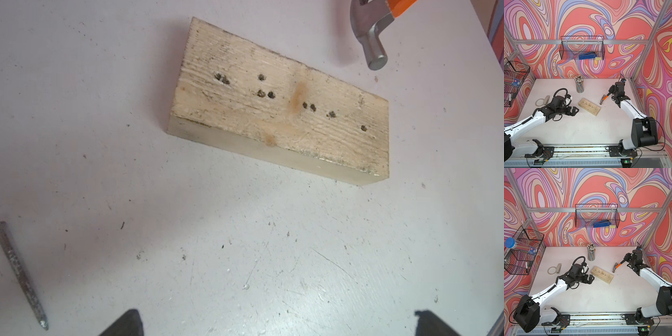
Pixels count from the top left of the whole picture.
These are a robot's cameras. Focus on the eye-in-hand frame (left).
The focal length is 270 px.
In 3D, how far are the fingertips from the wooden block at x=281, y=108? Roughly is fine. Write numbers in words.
one hundred sixty-three millimetres
